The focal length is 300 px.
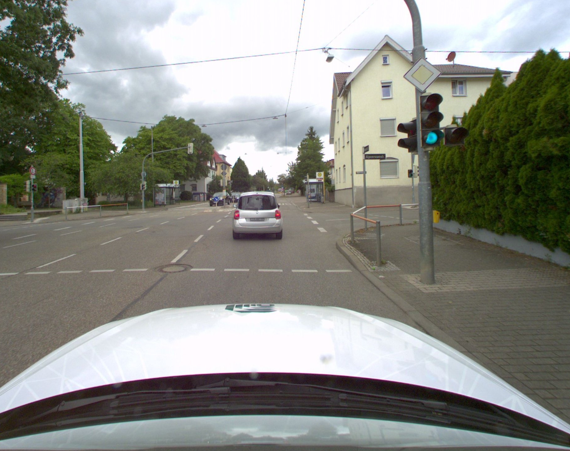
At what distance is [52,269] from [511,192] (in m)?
9.66

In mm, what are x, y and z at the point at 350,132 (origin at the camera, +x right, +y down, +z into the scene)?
(5128, -7472, 24508)

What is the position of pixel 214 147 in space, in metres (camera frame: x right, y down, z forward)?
(-14.01, -14.95, 55.68)

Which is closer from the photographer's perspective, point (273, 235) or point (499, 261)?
point (499, 261)

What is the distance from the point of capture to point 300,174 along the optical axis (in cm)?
6965

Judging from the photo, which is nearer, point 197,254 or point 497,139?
point 497,139

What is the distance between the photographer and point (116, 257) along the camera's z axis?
287 inches

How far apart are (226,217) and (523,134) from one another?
15521 mm

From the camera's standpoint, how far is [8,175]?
34248mm

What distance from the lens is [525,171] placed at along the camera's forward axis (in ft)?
19.0

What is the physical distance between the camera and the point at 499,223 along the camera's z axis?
24.3 ft

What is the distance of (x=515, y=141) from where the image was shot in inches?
235

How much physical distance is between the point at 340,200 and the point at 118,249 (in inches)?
997

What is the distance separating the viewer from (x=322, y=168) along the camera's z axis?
68.6m

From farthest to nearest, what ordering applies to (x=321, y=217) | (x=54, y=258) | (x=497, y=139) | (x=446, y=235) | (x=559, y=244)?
(x=321, y=217) > (x=446, y=235) > (x=54, y=258) > (x=497, y=139) > (x=559, y=244)

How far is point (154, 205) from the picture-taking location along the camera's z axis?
3782 centimetres

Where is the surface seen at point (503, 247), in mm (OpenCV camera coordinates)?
(4712, 413, 7443)

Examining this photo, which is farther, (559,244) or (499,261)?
(499,261)

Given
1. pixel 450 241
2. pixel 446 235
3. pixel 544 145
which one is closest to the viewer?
pixel 544 145

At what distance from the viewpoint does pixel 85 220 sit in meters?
22.1

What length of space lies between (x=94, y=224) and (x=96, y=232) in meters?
5.52

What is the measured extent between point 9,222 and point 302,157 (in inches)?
2195

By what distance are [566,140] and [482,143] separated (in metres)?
2.30
